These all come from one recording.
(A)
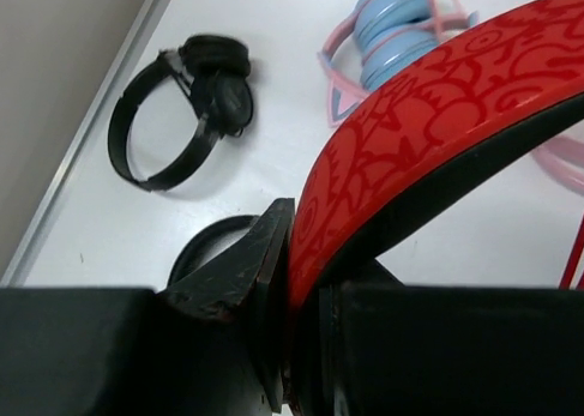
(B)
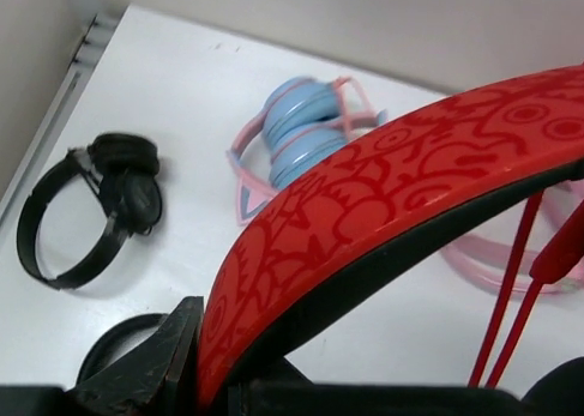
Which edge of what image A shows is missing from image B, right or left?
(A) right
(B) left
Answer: B
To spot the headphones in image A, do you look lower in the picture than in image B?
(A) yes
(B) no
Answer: B
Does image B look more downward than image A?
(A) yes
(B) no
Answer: B
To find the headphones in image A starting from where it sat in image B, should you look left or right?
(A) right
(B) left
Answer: A
